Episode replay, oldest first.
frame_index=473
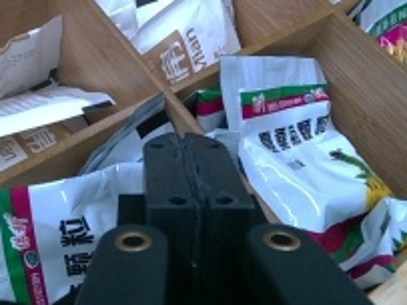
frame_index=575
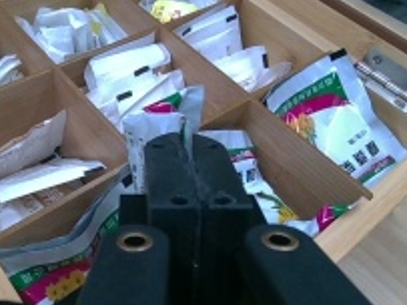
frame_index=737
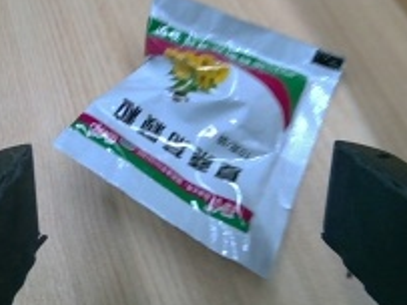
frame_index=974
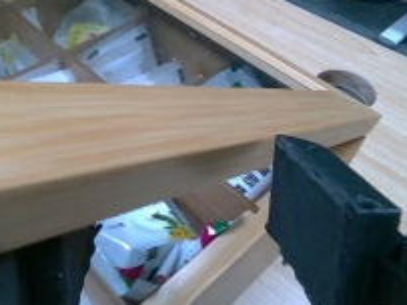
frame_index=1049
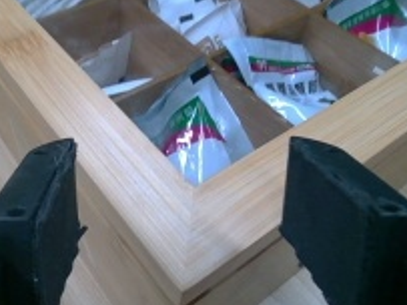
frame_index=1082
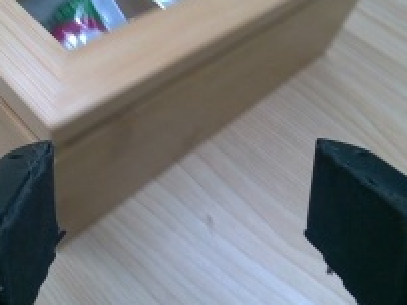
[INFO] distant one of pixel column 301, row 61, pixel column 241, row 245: pixel column 301, row 61
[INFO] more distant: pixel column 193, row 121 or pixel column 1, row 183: pixel column 193, row 121
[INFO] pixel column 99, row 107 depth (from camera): 13 cm
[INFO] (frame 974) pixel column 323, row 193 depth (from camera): 8 cm
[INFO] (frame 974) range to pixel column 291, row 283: 25 cm
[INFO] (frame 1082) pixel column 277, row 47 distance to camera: 23 cm
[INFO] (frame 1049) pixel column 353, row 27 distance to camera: 24 cm
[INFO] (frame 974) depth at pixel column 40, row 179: 6 cm
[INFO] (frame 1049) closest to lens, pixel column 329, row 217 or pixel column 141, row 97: pixel column 329, row 217
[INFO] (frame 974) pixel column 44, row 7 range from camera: 29 cm
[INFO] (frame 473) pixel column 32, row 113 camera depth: 13 cm
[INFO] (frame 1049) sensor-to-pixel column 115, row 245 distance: 15 cm
